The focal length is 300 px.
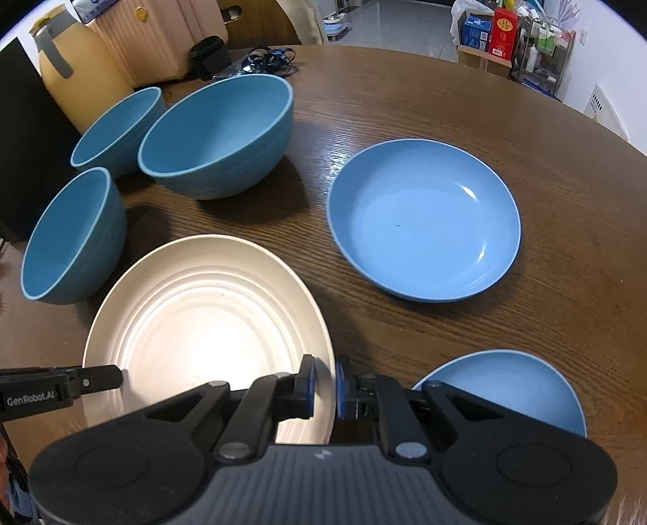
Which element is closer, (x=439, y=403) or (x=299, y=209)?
(x=439, y=403)

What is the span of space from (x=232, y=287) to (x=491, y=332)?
0.18m

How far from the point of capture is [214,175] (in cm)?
19.6

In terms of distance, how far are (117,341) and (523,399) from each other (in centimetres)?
28.1

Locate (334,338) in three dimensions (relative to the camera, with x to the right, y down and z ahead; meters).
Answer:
(0.007, 0.030, 0.201)

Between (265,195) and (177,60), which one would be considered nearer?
(265,195)

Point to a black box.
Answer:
(24,153)

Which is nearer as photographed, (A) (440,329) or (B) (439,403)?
(B) (439,403)

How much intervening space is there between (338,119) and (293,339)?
0.828 feet

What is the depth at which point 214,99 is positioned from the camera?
253mm

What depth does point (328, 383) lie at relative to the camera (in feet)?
0.45

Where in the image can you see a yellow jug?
(77, 76)

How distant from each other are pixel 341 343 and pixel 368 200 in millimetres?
115

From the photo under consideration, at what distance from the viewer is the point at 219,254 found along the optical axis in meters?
0.18

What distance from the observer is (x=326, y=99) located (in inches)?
12.18

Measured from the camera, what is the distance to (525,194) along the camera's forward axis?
0.735 ft

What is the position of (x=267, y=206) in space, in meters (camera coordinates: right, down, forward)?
(-0.050, -0.076, 0.253)

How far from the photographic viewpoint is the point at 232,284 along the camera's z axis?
18.1cm

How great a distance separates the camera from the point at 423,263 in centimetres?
20.9
